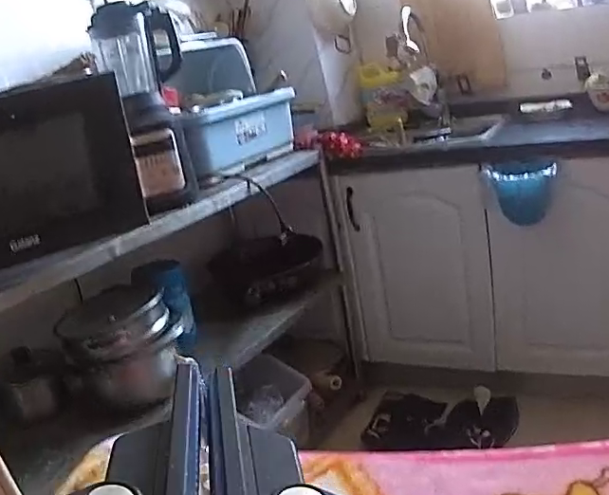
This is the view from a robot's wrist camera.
Relative to the camera, the spot at pixel 456,83 sits at a depth of 1.86 m.
Comparing the spot at pixel 339,82 with the spot at pixel 238,95, the object at greater depth is the spot at pixel 339,82.
The estimated depth of the spot at pixel 593,162 from the camera is 1.26 m.
The spot at pixel 350,439 appears at a camera distance of 1.55 m.
Measured from the camera, the farther of the spot at pixel 440,45 and the spot at pixel 49,293 is the spot at pixel 440,45.
The distance from the spot at pixel 339,82 to the spot at pixel 238,95 is 0.53 m.
